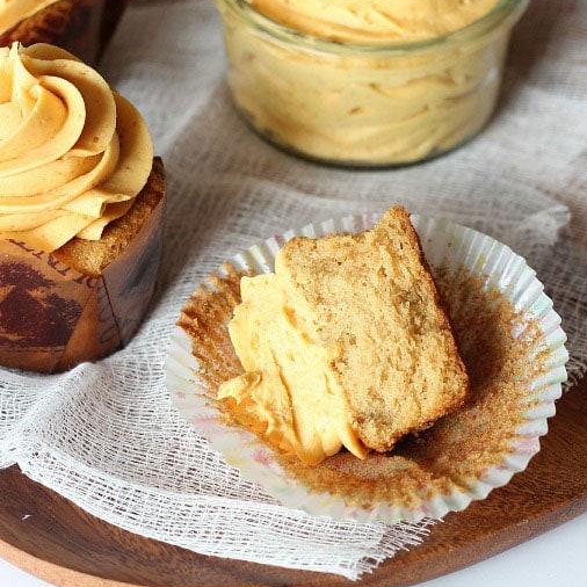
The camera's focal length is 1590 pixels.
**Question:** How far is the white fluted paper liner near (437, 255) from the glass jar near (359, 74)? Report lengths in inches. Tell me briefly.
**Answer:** Straight line: 2.9 inches.

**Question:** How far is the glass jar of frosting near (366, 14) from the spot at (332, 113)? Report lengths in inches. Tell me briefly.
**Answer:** Straight line: 1.5 inches.

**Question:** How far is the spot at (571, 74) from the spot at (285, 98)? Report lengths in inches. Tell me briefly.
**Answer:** Straight line: 4.7 inches.

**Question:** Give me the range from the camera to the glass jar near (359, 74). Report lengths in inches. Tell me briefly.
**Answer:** 20.5 inches or so.

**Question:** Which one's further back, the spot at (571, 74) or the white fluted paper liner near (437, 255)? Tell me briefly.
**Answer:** The spot at (571, 74) is the more distant one.

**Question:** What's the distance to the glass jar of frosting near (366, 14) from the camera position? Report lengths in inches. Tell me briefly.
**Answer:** Depth: 20.4 inches.

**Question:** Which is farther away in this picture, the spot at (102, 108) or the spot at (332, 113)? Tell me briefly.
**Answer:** The spot at (332, 113) is deeper.

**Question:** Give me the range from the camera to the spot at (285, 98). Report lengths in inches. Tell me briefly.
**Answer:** It's roughly 21.5 inches from the lens.

